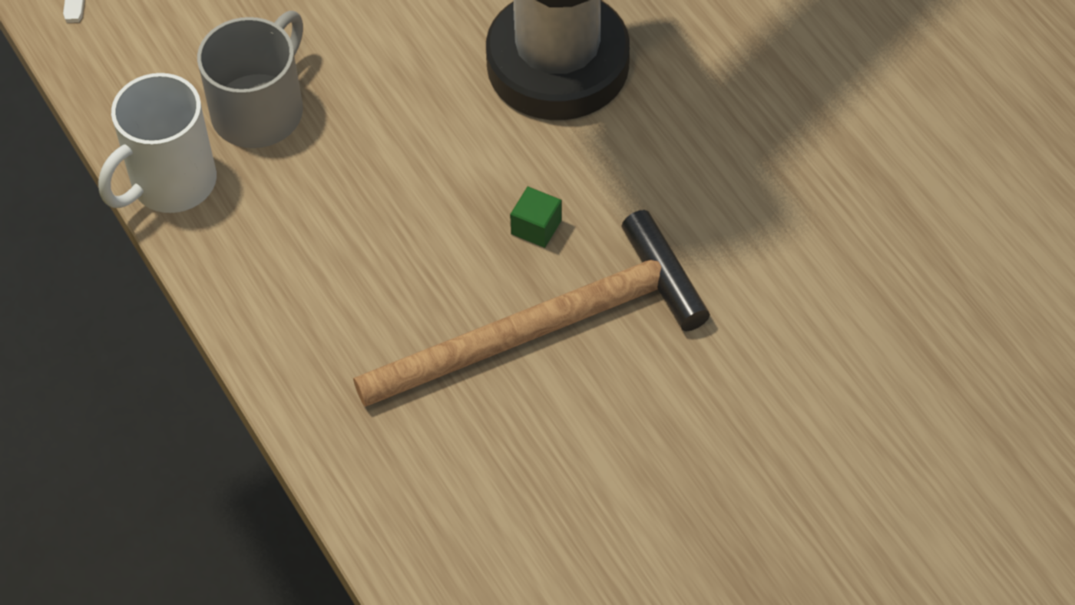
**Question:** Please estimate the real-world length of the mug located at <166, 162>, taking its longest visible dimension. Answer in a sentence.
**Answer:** Measured end to end, the mug located at <166, 162> is approximately 0.12 metres.

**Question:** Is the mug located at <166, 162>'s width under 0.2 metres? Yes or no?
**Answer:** yes

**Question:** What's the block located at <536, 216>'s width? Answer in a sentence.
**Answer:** The span of the block located at <536, 216> from edge to edge is 0.04 metres.

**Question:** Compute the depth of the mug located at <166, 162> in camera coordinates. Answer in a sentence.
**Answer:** The distance from the camera to the mug located at <166, 162> is 1.86 metres.

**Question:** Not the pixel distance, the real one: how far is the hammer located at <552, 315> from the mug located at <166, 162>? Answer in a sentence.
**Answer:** The segment joining the hammer located at <552, 315> and the mug located at <166, 162> has a length of 0.34 metres.

